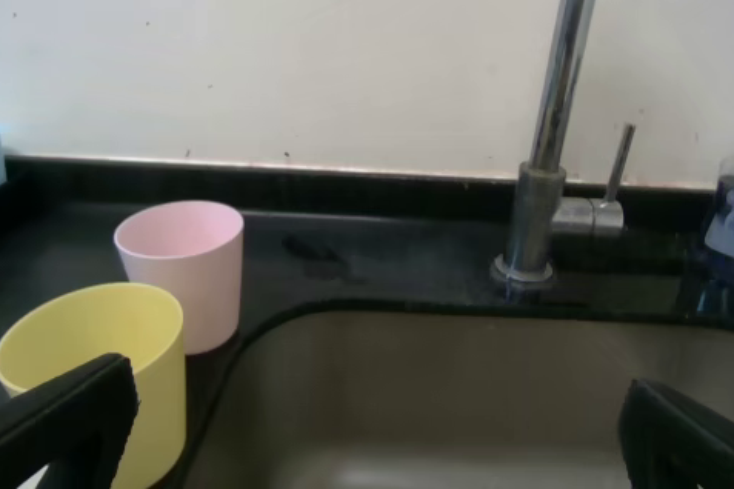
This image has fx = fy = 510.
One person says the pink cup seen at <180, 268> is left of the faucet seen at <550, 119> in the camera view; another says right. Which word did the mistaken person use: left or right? right
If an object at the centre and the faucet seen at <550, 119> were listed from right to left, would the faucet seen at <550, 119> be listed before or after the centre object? before
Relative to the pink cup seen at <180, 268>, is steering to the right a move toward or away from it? away from
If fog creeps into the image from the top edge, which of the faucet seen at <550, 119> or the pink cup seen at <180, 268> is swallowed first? the faucet
